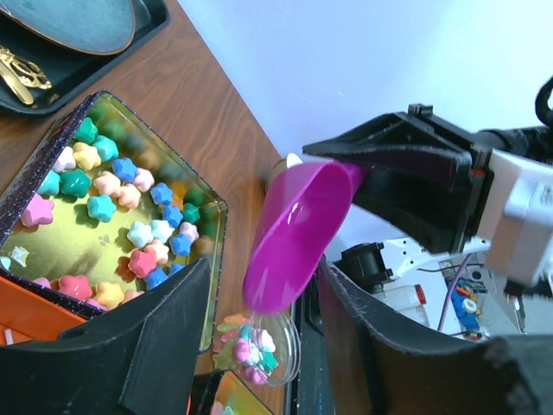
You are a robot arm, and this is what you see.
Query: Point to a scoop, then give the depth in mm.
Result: (298, 233), 222 mm
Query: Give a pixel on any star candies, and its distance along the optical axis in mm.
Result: (100, 208), 268 mm
